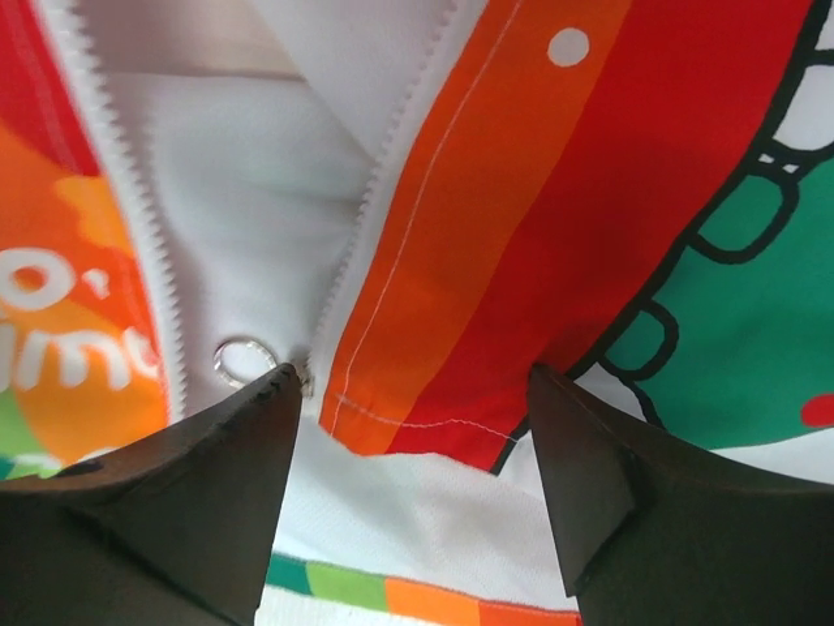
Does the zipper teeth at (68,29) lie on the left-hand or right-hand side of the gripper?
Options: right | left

left

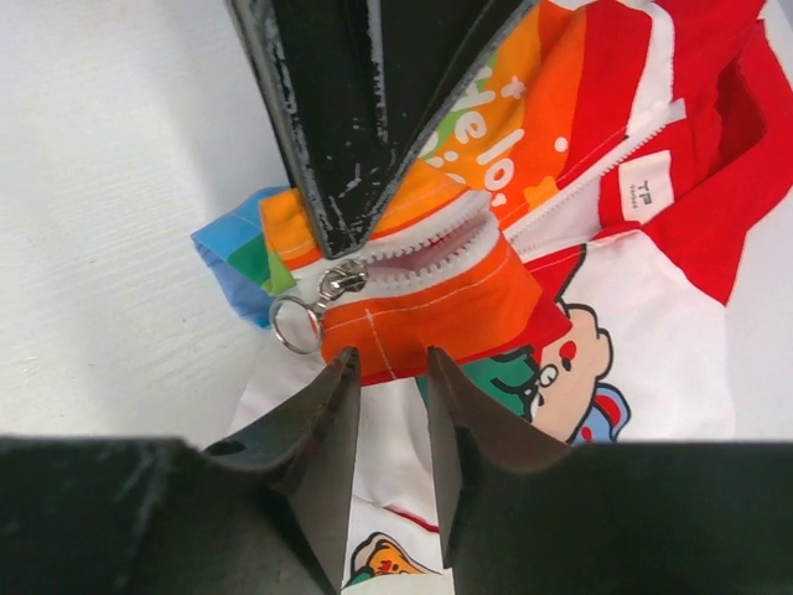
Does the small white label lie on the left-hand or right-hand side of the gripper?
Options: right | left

right

